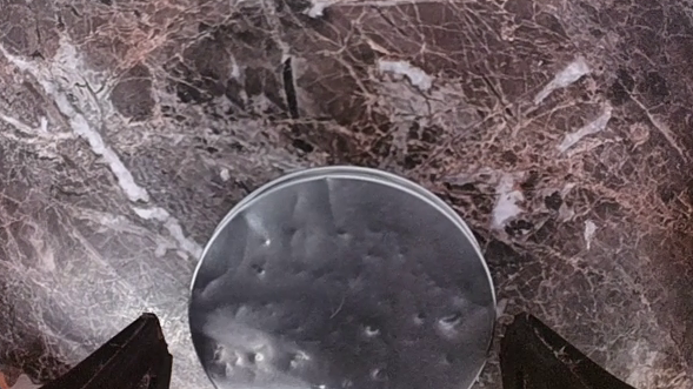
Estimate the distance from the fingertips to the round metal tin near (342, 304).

0.5 in

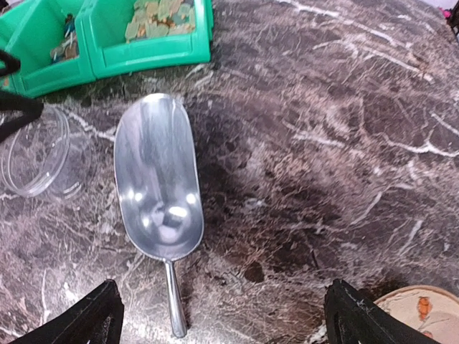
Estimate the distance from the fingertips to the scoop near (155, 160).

4.0 in

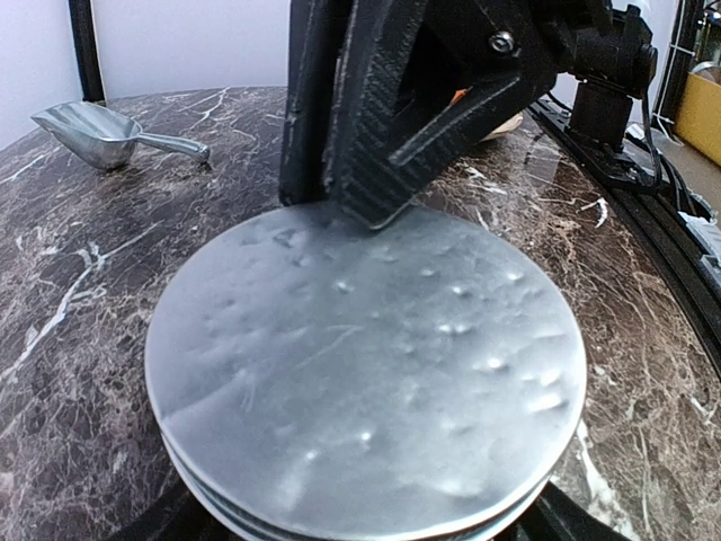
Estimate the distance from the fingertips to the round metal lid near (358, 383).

2.0 in

